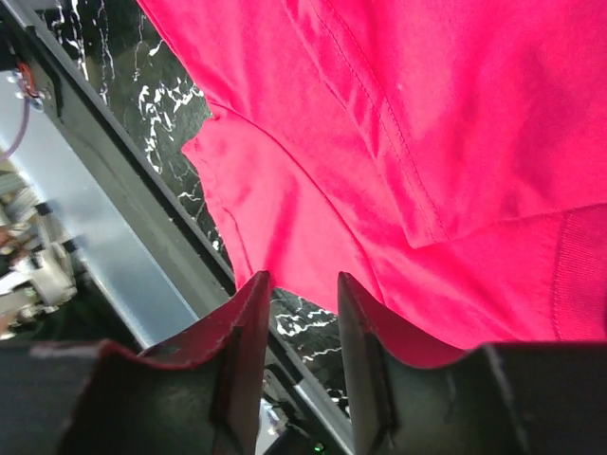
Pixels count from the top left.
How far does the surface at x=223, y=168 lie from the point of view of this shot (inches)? 11.2 inches.
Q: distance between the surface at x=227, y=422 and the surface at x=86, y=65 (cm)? 42.3 centimeters.
